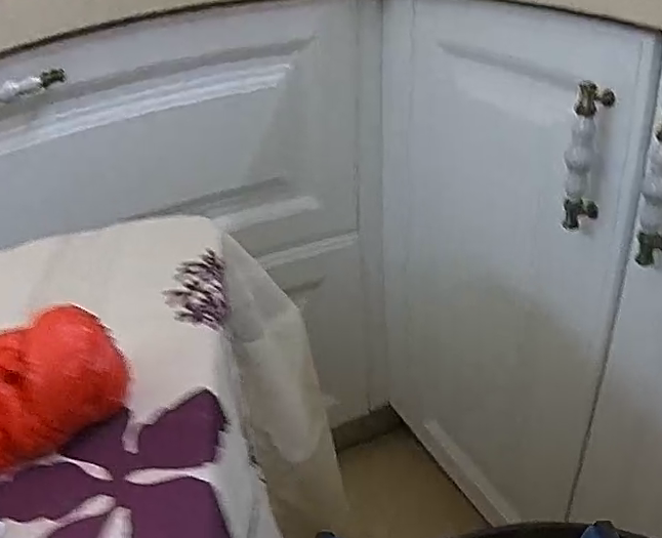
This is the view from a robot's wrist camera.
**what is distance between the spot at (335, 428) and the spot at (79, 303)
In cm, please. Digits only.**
70.1

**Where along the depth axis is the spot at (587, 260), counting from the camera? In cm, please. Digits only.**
48.5

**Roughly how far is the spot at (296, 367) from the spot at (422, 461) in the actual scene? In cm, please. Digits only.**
51.5

